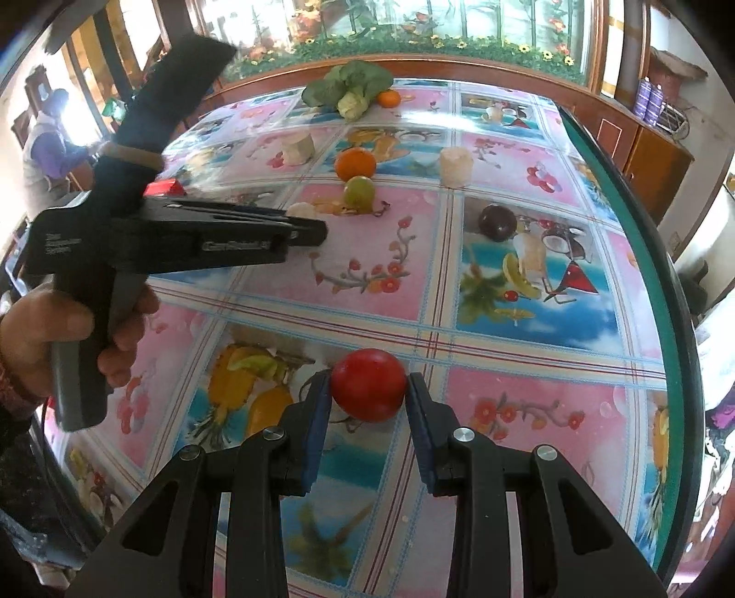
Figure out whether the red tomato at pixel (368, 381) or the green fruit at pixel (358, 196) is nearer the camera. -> The red tomato.
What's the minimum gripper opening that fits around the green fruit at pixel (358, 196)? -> 2.4 centimetres.
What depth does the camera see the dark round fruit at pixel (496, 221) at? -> 17.3 centimetres.
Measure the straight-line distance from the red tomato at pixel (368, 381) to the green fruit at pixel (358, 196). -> 14.9 centimetres.
